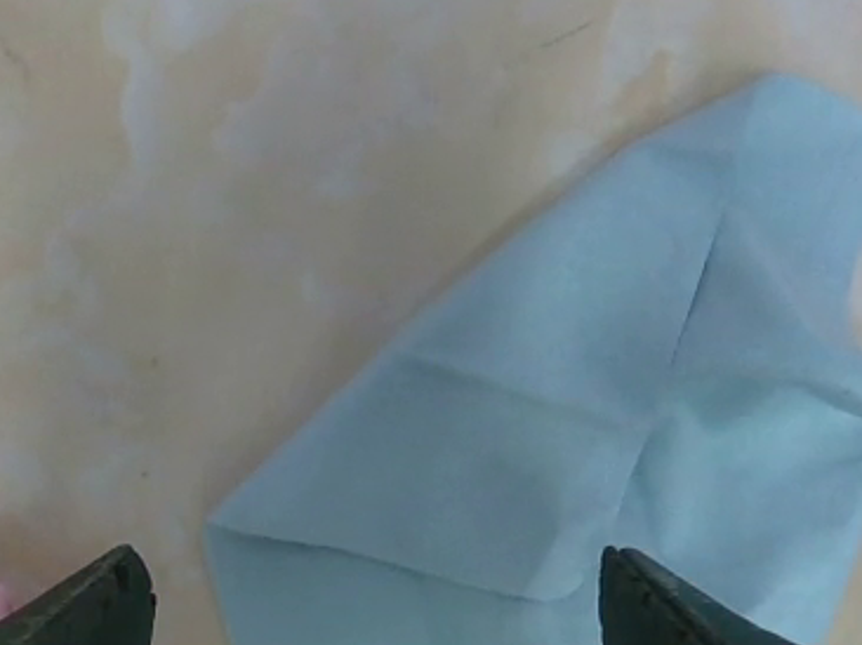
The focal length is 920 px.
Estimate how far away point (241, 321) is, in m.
0.167
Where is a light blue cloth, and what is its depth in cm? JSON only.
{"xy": [648, 377], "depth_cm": 17.1}
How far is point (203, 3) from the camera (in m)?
0.163
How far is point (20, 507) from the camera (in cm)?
16.8
